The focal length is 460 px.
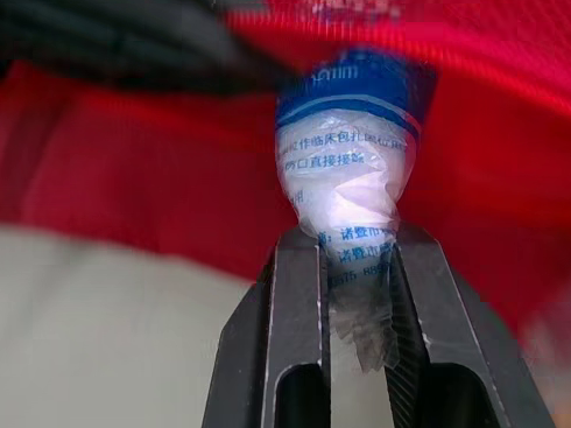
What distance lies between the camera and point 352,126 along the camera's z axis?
87 mm

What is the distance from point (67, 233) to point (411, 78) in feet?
0.367

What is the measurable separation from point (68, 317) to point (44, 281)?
1.5 cm

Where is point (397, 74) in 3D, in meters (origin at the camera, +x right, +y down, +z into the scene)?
(0.022, -0.028, 0.089)

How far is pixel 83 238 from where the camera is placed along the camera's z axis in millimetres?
140

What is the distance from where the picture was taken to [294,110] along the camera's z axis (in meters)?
0.095

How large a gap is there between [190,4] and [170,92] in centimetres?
2.0

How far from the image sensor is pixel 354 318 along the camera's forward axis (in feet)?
0.272

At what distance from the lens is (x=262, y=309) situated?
0.069m

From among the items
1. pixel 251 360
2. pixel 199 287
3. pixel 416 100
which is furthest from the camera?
pixel 199 287

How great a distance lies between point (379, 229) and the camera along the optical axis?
0.080 metres

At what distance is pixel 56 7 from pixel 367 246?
78mm

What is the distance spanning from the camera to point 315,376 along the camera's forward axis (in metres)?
0.059

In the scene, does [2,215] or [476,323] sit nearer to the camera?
[476,323]

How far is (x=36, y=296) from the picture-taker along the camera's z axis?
0.453 feet

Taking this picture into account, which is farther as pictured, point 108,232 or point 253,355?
point 108,232

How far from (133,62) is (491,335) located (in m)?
0.084

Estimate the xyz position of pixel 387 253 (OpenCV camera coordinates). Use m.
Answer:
(0.018, 0.007, 0.080)

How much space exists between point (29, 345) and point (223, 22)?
0.108 m

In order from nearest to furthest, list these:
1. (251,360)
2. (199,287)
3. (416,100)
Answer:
1. (251,360)
2. (416,100)
3. (199,287)

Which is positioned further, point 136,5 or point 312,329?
point 136,5

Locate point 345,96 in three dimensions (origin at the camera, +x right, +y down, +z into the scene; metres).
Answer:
(0.012, -0.023, 0.089)

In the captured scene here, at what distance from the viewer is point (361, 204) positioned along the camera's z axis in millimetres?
82
